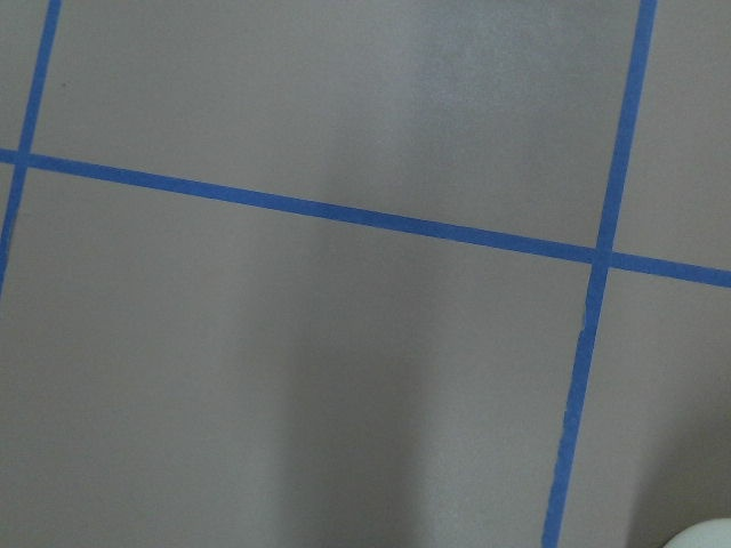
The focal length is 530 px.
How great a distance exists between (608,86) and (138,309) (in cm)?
34.2

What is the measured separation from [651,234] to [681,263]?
25 mm

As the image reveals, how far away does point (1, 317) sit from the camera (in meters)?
0.376

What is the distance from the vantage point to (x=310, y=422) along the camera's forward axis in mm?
348

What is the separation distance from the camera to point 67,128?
0.374 m

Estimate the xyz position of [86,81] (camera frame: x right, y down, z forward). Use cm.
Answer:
(-19.9, -13.5, 37.4)

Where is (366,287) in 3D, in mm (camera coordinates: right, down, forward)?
(0, 10, 346)

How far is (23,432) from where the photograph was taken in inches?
14.61

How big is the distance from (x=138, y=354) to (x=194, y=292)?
58mm

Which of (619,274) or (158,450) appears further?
(158,450)

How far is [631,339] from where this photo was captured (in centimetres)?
32.5

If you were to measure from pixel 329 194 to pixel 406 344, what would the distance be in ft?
0.363

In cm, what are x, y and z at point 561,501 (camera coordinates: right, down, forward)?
(12.1, 14.2, 32.7)

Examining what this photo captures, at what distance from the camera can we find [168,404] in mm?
360

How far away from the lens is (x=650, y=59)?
0.329 m

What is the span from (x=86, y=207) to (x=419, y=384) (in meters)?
0.261

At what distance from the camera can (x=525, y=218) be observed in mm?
335

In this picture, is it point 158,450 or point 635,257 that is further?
point 158,450

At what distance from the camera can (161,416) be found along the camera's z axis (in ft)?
1.181

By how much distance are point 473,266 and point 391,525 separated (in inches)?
6.89

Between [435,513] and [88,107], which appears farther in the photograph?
[88,107]
